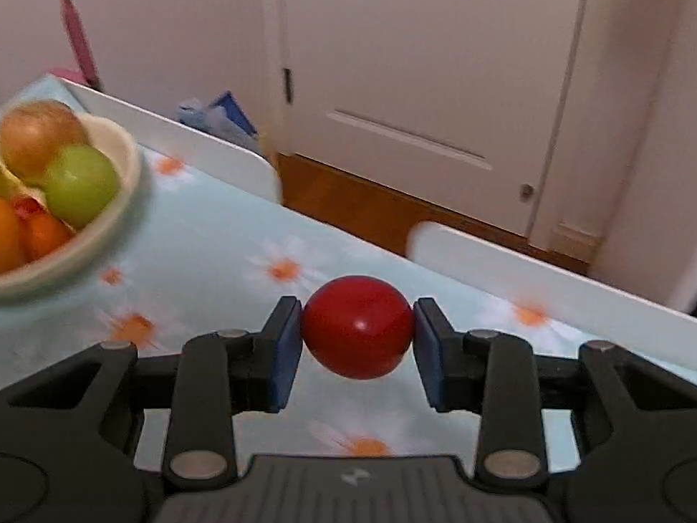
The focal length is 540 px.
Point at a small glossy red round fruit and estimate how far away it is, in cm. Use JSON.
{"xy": [355, 323], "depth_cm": 12.9}
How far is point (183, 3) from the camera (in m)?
1.166
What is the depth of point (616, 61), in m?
1.007
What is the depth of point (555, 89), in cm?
112.0
